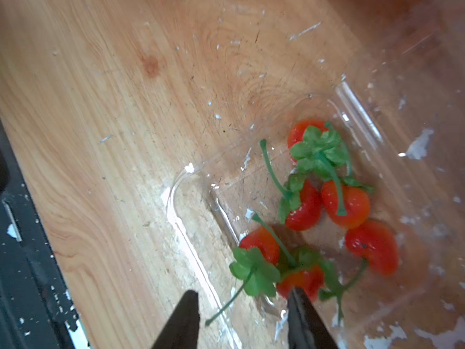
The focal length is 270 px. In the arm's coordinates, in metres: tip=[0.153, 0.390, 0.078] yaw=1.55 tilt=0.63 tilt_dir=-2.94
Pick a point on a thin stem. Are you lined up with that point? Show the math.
Thin stem: pixel (257, 218)
Where the gripper would land if lowered straight down: (260, 273)
Gap right in the image ≈ -0.004 m
Gap up in the image ≈ 0.023 m
Image right, in the arm's axes = (cos(yaw), sin(yaw)) = (cos(1.55), sin(1.55)) = (0.021, 1.000)
Image up, in the arm's axes = (-sin(yaw), cos(yaw)) = (-1.000, 0.021)
Move = gap right * image right + gap up * image up = -0.004 * (0.021, 1.000) + 0.023 * (-1.000, 0.021) = (-0.023, -0.004) m
Target = tip + move = (0.153, 0.390) + (-0.023, -0.004) = (0.130, 0.386) m
Length of the move = sqrt((-0.023)^2 + (-0.004)^2) = 0.023 m
Lined up (within 0.02 m)? 0.023 >= 0.02, so no
